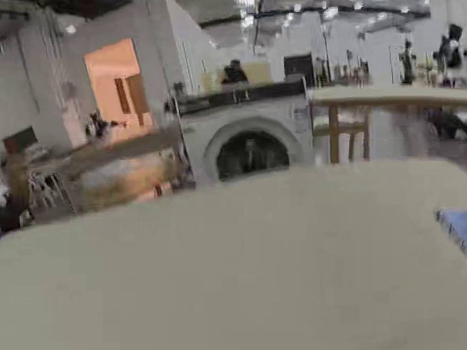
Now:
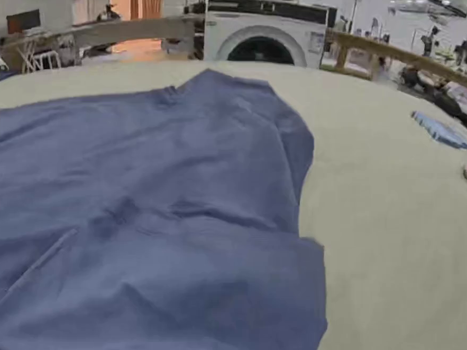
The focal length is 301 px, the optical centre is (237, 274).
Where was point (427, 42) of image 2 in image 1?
[404, 59]
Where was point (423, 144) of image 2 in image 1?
[465, 293]
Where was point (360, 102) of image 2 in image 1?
[374, 226]
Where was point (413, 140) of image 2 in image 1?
[452, 294]
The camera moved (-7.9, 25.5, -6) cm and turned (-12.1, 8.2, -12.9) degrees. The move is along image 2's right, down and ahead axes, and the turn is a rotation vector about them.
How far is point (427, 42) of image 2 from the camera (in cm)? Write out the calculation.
Same point in image 1: (404, 59)
Lens distortion: too large to triangulate
Estimated depth ≈ 396.4 cm
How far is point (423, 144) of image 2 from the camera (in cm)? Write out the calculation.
Same point in image 1: (465, 293)
Lens distortion: too large to triangulate
Estimated depth ≈ 45.3 cm
